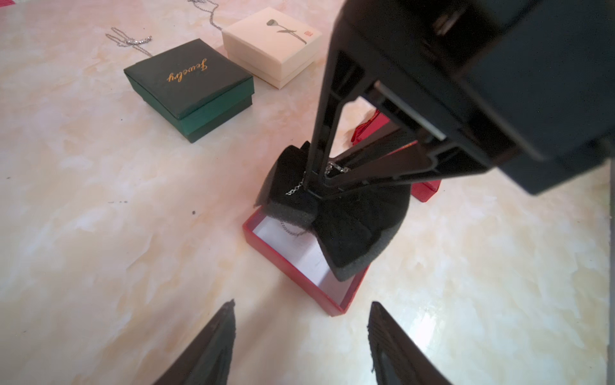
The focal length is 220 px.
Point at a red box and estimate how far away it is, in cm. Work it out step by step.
Pixel: (336, 289)
Edge pixels: (242, 225), (354, 295)
Size in the image = sqrt((354 - 242)**2 + (295 - 225)**2) = 132 px
True size ~ 8.7 cm
Depth = focal length * true size / size in the image = 220 * 8.7 / 132 = 14.5 cm
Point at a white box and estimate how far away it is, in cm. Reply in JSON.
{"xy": [272, 44], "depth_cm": 24.6}
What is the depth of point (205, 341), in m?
0.071
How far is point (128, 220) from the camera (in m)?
0.166
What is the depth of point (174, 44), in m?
0.285
